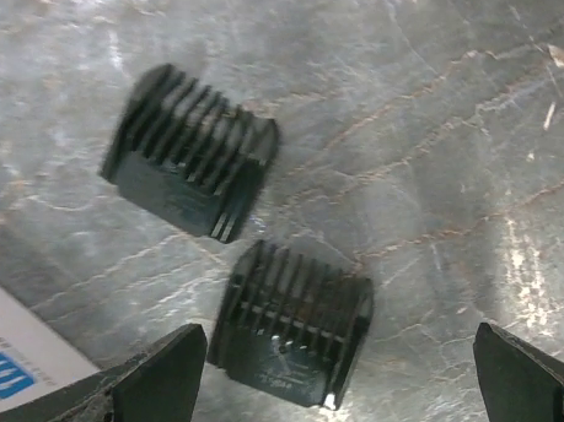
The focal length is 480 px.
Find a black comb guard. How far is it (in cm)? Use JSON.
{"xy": [191, 157], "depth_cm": 15.1}
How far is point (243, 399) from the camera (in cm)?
17.5
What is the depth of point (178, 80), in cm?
15.4
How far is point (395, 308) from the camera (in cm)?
16.3
